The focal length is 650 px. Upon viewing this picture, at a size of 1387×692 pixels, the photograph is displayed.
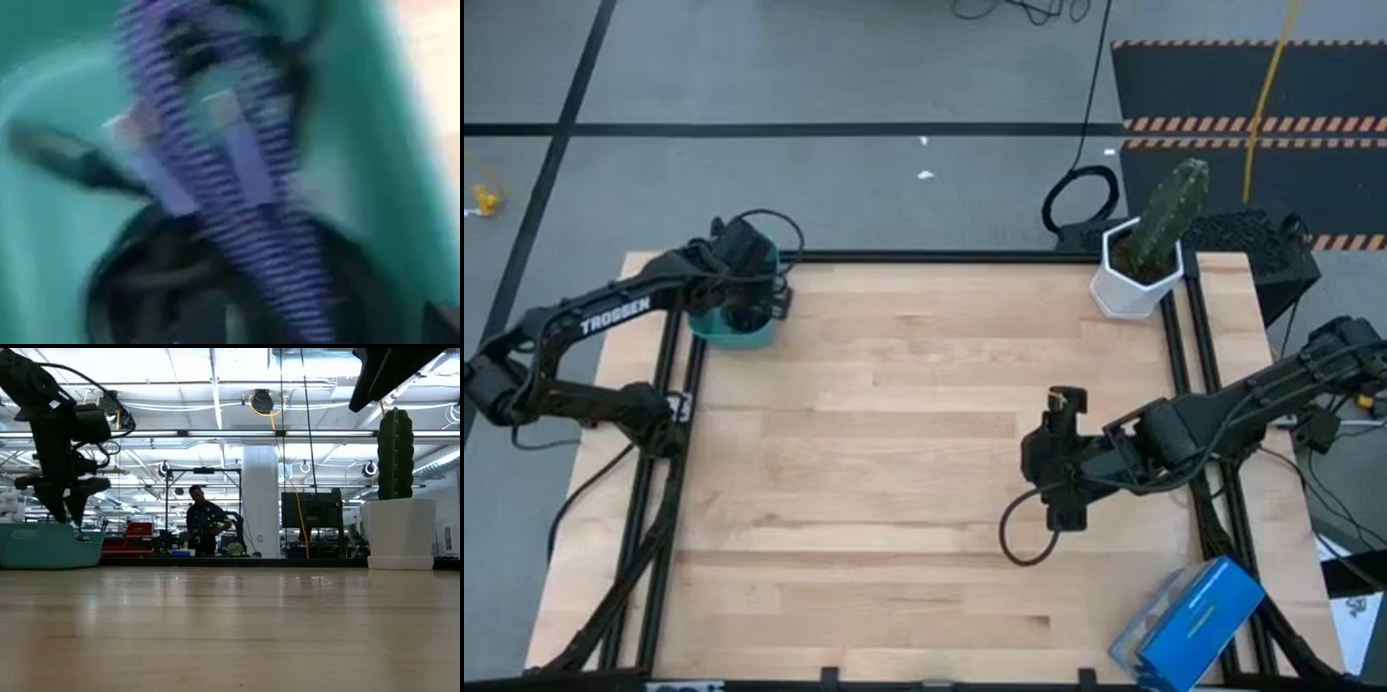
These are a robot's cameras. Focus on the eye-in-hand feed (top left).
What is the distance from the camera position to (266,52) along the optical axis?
0.599 feet

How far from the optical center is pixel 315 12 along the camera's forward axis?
7.10 inches

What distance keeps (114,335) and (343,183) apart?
7.6 cm

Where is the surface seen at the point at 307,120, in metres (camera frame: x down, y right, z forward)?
(-0.015, 0.023, 0.188)

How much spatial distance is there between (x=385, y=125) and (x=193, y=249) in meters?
0.056

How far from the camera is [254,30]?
18.6 centimetres

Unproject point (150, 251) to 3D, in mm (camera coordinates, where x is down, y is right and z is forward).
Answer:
(20, -19, 159)

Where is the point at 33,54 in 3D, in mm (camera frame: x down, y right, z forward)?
(-35, -60, 202)

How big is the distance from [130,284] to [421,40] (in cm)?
11.0

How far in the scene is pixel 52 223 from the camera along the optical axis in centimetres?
19.8

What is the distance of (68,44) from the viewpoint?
203 mm

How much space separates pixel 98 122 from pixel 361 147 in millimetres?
80

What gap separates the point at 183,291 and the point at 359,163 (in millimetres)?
64

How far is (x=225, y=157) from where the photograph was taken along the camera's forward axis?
0.146 m

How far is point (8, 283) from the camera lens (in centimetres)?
19.4

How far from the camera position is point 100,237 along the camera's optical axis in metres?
0.194

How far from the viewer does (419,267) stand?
0.529 feet

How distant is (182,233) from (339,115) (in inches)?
2.39
